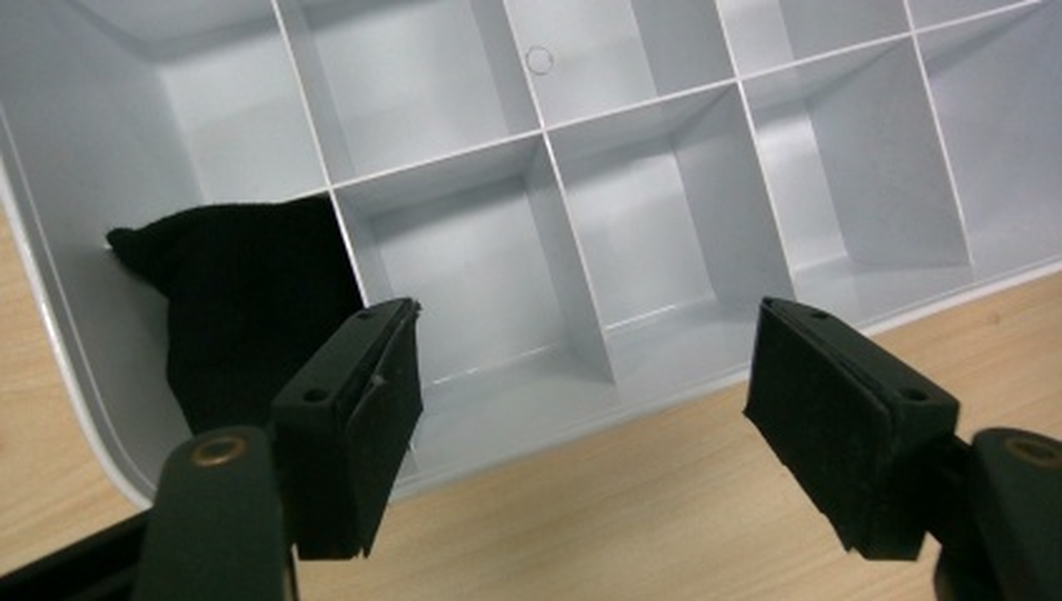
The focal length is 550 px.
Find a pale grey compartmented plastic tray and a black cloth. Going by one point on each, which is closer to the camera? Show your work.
Pale grey compartmented plastic tray: pixel (607, 166), depth ≈ 21.3 cm
Black cloth: pixel (244, 264), depth ≈ 14.1 cm
Comparison: 14.1 < 21.3
Closer to the camera: black cloth
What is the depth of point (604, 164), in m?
0.21
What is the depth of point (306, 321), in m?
0.15
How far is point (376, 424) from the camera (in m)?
0.08
